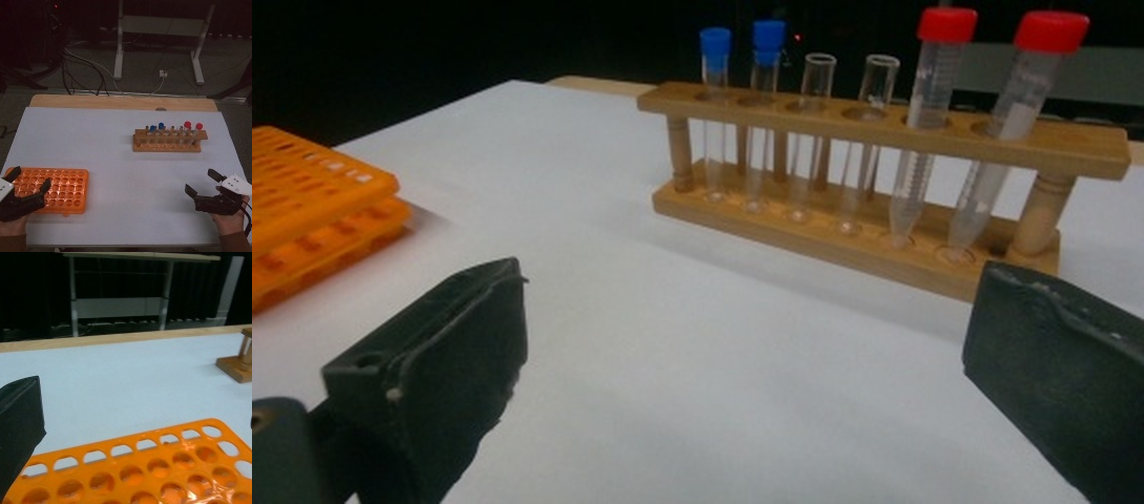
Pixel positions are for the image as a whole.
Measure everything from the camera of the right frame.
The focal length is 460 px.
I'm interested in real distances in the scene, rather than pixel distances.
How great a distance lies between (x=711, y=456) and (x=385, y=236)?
30.3 cm

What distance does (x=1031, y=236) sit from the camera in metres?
0.212

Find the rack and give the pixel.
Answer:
(883,198)

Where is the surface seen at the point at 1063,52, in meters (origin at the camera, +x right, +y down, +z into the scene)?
(0.139, -0.076, 0.171)

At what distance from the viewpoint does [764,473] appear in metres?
0.175

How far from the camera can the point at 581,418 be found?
0.202 meters

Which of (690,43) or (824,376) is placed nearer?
(824,376)

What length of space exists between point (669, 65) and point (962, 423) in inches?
63.89

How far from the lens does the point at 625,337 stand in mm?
239

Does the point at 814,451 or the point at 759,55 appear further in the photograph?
the point at 759,55

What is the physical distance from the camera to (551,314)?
259 millimetres

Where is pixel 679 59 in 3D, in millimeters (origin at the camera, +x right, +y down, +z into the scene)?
(-57, -676, 1594)

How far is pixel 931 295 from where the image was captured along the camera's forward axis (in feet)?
0.796

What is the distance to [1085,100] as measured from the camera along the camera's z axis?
1353mm

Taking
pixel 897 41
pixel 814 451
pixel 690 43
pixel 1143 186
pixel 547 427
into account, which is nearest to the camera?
pixel 814 451

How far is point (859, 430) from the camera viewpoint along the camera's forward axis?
7.27 inches

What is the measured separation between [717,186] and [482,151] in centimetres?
28.0

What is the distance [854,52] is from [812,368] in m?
1.721
